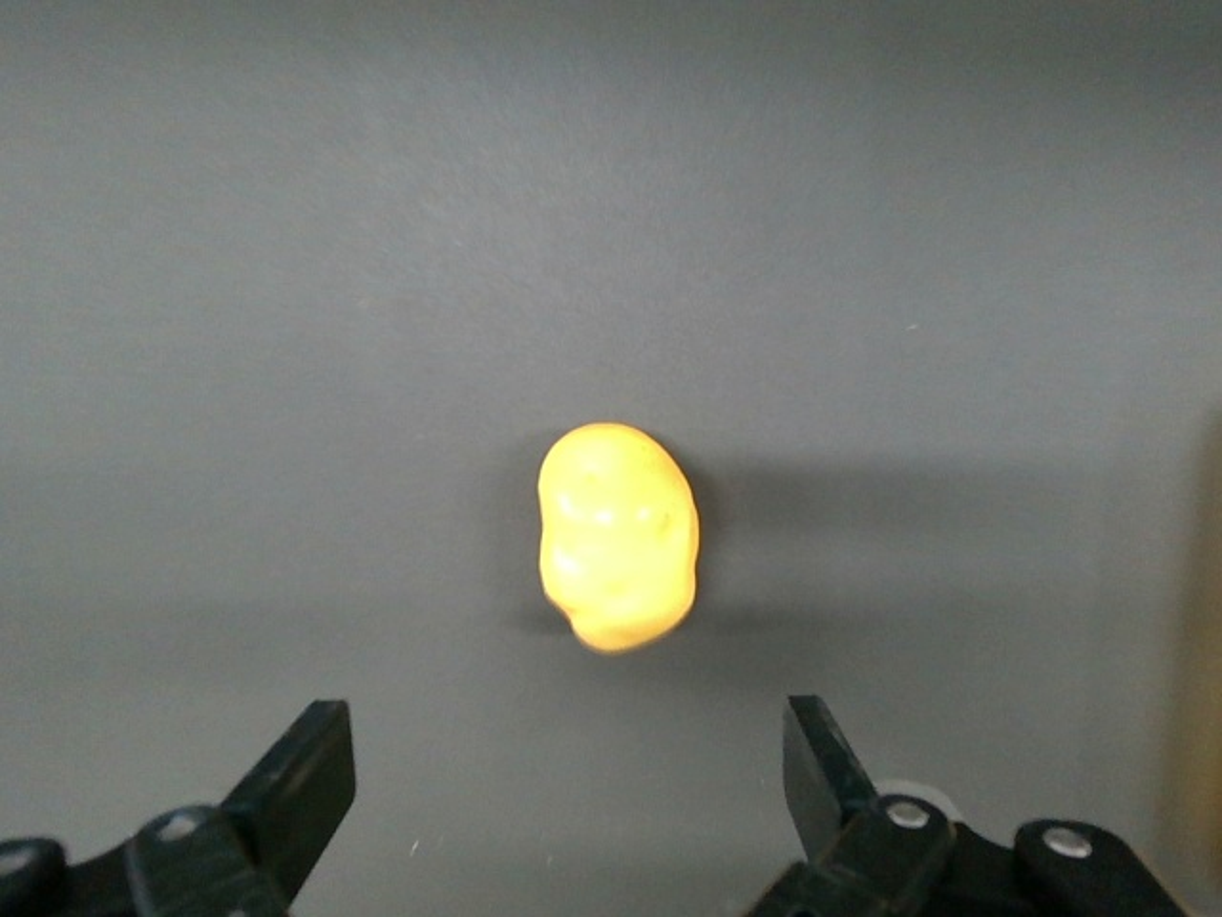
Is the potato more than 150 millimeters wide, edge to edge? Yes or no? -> no
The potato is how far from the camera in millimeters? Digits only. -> 277
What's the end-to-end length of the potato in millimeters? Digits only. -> 91
